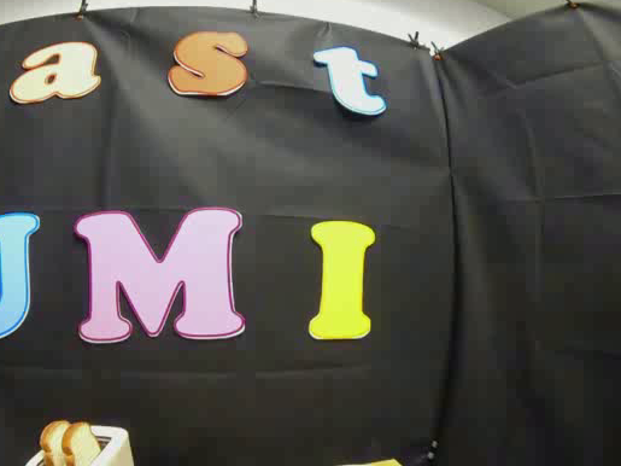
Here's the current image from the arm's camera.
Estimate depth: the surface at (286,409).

77 cm.

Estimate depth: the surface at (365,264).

91 cm.

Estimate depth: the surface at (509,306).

87 cm.

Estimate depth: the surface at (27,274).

64 cm.

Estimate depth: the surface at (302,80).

98 cm.

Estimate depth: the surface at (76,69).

77 cm.

